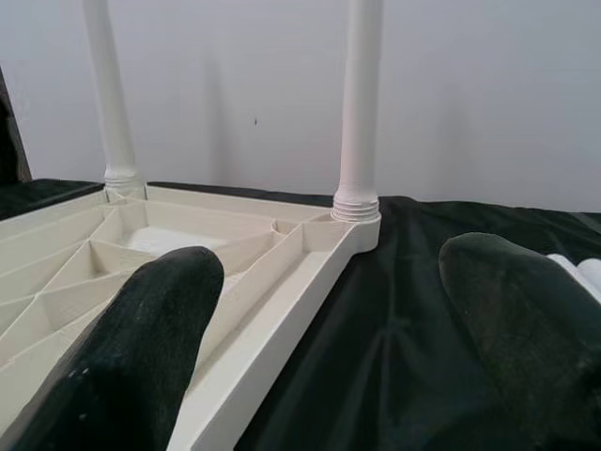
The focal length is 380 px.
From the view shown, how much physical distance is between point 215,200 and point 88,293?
0.214 meters

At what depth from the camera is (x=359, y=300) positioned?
0.313 metres

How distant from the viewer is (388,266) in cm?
36.4

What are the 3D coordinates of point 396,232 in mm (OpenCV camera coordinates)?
(110, 14, 441)

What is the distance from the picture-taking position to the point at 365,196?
399 millimetres

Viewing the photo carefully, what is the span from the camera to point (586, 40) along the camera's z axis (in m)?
0.475

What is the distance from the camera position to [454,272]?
9.5 centimetres

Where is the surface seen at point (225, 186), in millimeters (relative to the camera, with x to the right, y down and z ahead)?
(-134, -60, 667)

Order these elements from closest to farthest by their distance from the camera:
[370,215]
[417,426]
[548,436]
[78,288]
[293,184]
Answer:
[548,436]
[417,426]
[78,288]
[370,215]
[293,184]

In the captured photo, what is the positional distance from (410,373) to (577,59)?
0.485m

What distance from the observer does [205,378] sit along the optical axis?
9.21 inches

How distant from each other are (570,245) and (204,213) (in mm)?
416

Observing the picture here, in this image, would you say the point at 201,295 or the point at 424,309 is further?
the point at 424,309

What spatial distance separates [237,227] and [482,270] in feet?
1.211

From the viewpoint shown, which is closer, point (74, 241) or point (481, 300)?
point (481, 300)

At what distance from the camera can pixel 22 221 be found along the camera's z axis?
0.415m

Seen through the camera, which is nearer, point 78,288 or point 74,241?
point 78,288

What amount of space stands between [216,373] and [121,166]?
374mm

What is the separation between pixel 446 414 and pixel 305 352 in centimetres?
9.7

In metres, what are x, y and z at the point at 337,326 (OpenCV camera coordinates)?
(0.027, 0.080, 0.285)

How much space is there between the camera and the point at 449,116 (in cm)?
54.0

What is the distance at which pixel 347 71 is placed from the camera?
360mm

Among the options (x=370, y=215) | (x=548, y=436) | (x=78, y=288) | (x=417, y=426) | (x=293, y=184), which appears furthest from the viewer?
(x=293, y=184)
